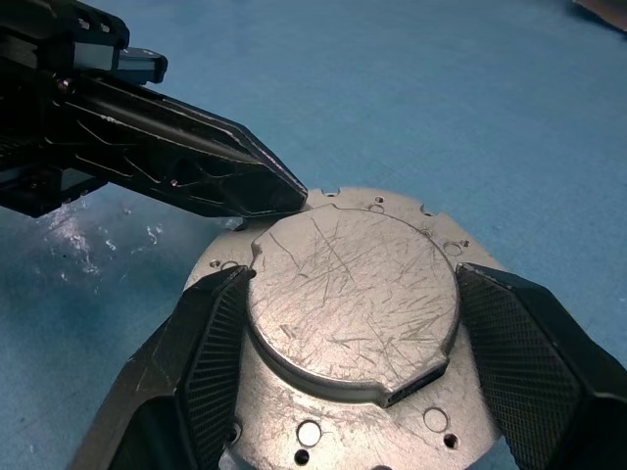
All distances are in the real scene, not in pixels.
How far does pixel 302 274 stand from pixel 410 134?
157 mm

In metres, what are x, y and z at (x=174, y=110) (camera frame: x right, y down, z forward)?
(-0.037, -0.035, 0.109)

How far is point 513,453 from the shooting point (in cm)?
7.4

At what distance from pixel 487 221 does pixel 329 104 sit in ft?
0.409

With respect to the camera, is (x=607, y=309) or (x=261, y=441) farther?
(x=607, y=309)

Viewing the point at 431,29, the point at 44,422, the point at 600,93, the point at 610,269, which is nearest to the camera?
the point at 44,422

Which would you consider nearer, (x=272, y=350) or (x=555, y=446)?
(x=555, y=446)

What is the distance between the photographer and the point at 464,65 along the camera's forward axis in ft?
0.950

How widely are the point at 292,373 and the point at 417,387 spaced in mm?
28

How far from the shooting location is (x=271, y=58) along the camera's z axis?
293 mm

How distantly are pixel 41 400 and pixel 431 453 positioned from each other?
12.5 cm

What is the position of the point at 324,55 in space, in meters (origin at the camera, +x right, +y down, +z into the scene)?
(0.013, -0.139, 0.297)

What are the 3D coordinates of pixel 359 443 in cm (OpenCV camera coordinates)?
(1.1, 4.3, 7.8)

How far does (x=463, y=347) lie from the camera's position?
9.2 cm

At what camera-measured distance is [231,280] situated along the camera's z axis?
9.0cm

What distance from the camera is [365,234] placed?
0.111m

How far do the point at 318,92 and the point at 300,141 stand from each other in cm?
5.7

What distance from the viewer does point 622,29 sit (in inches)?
12.68

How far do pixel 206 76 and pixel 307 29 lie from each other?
11.0 centimetres

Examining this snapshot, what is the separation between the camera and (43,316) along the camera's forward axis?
0.490ft

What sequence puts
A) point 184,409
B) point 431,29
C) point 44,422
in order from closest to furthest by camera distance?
point 184,409 → point 44,422 → point 431,29

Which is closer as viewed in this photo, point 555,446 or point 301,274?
point 555,446

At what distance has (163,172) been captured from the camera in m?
0.108
